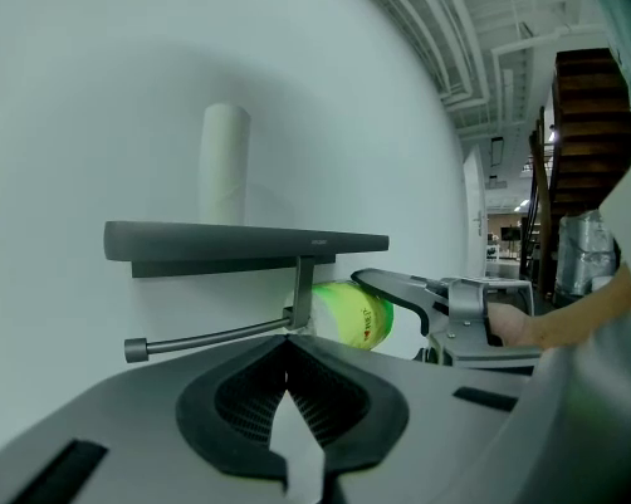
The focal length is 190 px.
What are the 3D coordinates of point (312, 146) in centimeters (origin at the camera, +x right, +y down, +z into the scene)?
(-0.2, -16.1, 26.4)

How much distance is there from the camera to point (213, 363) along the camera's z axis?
0.218ft

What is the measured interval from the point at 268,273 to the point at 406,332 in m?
0.572

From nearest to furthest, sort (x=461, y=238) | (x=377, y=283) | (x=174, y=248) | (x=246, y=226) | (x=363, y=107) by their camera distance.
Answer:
(x=174, y=248) → (x=246, y=226) → (x=377, y=283) → (x=363, y=107) → (x=461, y=238)

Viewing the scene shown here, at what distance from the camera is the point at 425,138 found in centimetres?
73.3

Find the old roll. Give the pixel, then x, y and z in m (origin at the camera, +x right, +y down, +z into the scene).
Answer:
(226, 161), at (-0.064, -0.067, 0.120)

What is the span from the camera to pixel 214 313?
184mm

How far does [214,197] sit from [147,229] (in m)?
0.057

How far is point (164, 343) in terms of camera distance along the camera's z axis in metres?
0.097

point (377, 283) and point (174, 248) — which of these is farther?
point (377, 283)

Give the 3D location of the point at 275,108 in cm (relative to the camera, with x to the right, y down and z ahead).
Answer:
(-4.9, -19.7, 21.4)

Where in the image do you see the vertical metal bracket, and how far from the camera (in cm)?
[301, 287], 16.5 cm

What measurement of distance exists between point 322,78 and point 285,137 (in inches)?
7.01

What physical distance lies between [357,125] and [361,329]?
0.381m

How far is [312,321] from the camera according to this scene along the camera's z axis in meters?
0.177

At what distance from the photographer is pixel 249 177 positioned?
20.0cm

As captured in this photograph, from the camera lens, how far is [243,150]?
13.0 centimetres

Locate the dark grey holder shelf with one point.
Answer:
(244,244)

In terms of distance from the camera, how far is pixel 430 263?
743 millimetres

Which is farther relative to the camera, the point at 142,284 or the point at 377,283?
the point at 377,283
